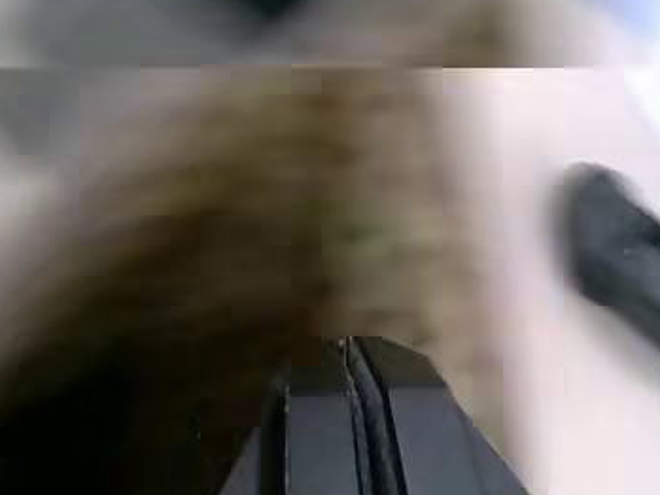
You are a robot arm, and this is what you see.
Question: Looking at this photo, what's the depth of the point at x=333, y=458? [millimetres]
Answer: 68 millimeters

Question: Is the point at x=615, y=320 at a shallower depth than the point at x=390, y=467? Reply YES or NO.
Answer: NO

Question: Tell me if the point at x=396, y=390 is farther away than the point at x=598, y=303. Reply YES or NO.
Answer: NO

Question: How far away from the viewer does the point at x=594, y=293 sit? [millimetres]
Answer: 418 millimeters

